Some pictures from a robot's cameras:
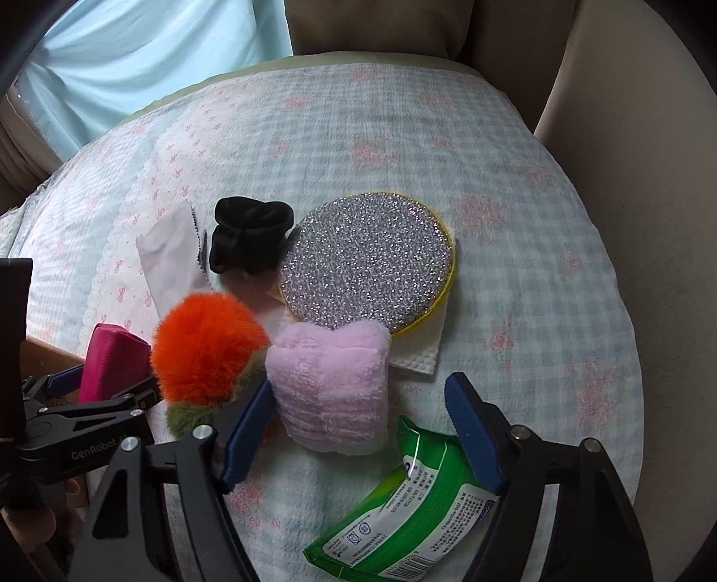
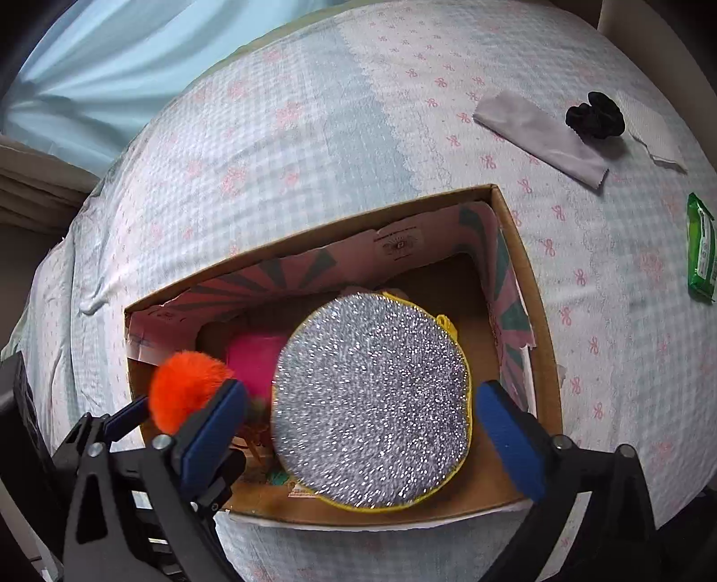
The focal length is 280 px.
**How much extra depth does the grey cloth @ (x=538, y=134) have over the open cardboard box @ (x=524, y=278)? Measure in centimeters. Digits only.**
8.2

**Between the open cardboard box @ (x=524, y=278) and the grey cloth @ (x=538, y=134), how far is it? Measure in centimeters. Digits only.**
21.2

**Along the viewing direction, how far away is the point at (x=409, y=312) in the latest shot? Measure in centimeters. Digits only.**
14.0

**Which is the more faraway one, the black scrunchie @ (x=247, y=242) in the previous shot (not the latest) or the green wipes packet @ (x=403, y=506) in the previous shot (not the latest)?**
black scrunchie

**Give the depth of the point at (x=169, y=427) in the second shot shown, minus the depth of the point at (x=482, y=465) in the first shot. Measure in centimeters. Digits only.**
6.3

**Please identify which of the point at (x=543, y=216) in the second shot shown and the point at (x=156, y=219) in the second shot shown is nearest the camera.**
point at (x=543, y=216) in the second shot shown

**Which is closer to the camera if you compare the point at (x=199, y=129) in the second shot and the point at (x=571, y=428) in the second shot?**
point at (x=571, y=428) in the second shot

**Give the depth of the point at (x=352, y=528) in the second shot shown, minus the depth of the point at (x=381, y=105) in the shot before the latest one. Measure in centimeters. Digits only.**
-14.4

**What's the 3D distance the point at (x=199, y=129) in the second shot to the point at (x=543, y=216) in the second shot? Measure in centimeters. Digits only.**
51.0

